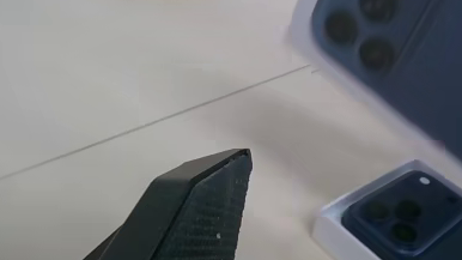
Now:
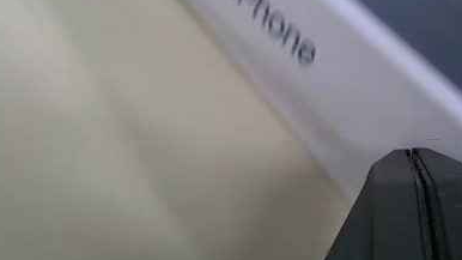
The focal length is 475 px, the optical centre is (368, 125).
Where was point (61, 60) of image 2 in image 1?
out of view
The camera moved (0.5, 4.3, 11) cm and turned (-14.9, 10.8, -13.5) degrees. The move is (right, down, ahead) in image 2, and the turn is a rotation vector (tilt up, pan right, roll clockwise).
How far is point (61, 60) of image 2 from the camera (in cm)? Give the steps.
In image 1: out of view, so can't triangulate
Depth ≈ 10.0 cm
